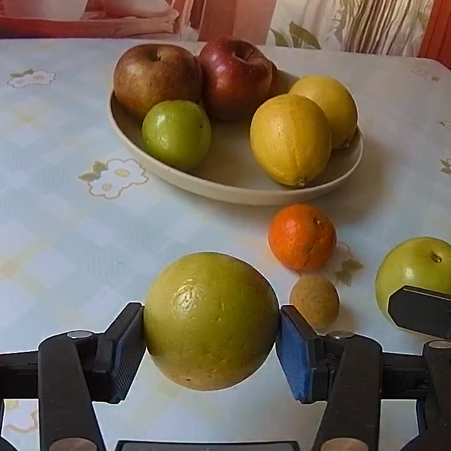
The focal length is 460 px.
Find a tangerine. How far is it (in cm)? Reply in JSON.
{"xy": [301, 231], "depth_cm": 25.1}
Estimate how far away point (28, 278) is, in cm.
23.1
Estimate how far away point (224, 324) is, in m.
0.126
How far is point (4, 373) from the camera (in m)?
0.086
